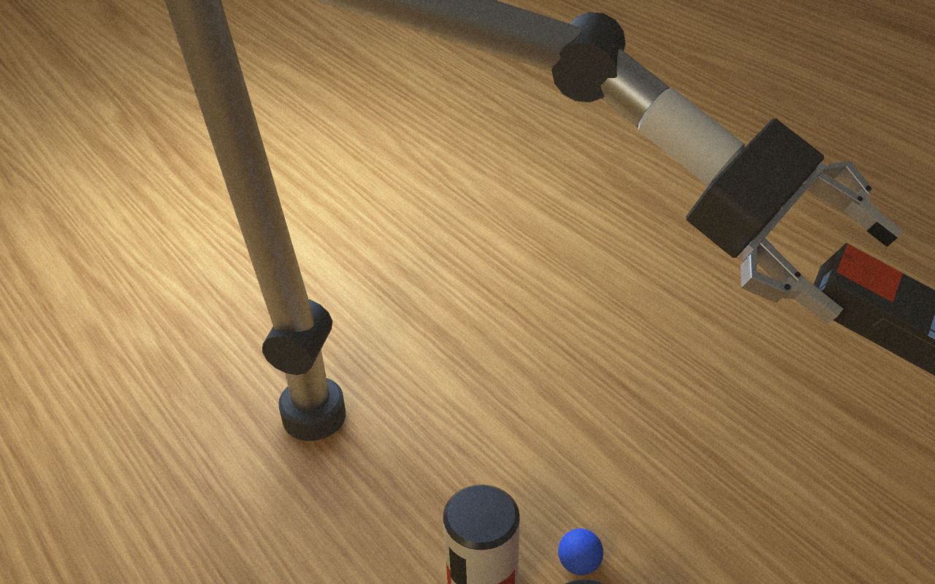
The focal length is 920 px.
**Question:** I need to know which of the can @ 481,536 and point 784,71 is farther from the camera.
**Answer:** point 784,71

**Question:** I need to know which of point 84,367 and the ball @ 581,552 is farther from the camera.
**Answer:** point 84,367

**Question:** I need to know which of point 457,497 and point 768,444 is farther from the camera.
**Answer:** point 768,444

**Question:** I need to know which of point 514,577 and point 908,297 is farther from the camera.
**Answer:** point 514,577

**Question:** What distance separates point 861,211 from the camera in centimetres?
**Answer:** 74.5

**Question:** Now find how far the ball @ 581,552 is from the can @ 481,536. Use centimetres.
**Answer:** 12.9

